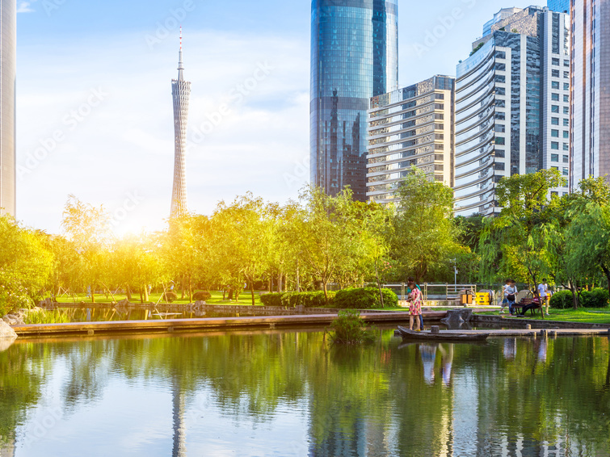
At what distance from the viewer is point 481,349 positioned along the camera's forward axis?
802 inches

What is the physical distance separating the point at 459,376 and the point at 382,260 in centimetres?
2967

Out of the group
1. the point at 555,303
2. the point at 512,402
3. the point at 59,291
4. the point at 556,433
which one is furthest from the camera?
the point at 59,291

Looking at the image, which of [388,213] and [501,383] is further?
[388,213]

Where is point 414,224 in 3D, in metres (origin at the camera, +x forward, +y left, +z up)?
(51.73, -8.11, 0.27)

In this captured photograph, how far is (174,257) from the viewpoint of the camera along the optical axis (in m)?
53.6

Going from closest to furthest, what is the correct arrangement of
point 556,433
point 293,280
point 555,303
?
point 556,433 → point 555,303 → point 293,280

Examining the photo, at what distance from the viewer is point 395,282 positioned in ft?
176

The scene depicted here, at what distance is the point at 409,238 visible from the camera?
50956 millimetres

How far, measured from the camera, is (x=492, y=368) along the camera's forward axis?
52.1 feet

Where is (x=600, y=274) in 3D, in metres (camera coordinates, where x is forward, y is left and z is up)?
(28.07, -11.71, -1.81)

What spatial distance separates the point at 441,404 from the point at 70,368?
29.5 ft

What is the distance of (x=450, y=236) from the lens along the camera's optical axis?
56.0m

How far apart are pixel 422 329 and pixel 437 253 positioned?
87.7ft

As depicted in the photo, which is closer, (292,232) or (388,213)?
(292,232)

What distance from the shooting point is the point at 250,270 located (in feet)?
158

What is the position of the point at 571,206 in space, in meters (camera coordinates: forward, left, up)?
(43.60, -16.43, 1.37)

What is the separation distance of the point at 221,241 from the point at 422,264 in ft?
48.7

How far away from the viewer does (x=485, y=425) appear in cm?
987

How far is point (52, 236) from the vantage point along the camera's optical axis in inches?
2529

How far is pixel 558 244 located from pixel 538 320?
774 centimetres

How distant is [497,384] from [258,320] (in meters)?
17.3

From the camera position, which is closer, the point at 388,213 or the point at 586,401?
the point at 586,401
